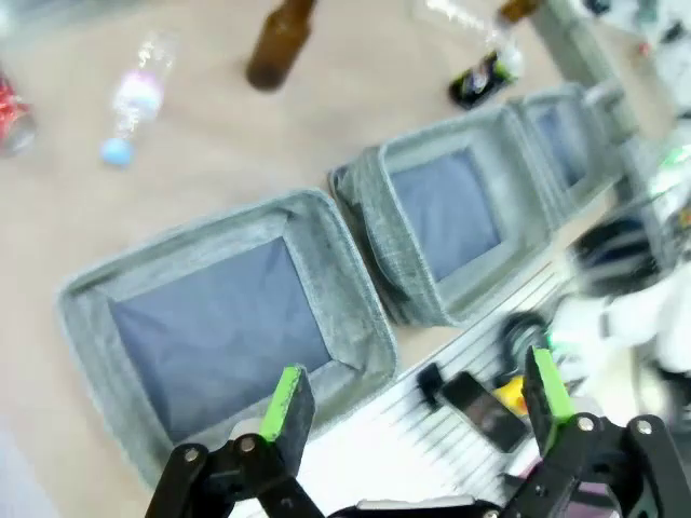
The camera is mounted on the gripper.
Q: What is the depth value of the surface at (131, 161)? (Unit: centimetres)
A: From where the picture was taken, the surface at (131, 161) is about 37.8 cm away.
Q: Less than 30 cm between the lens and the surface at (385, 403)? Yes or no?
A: no
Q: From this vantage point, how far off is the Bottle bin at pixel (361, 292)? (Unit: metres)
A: The camera sees the Bottle bin at pixel (361, 292) at a depth of 0.406 m.
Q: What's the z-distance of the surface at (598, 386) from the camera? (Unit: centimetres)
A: Looking through the camera, the surface at (598, 386) is about 82.9 cm away.
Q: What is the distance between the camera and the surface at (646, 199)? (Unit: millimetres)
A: Relative to the camera, the surface at (646, 199) sits at a depth of 1373 mm.
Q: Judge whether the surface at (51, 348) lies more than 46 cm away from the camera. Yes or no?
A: no
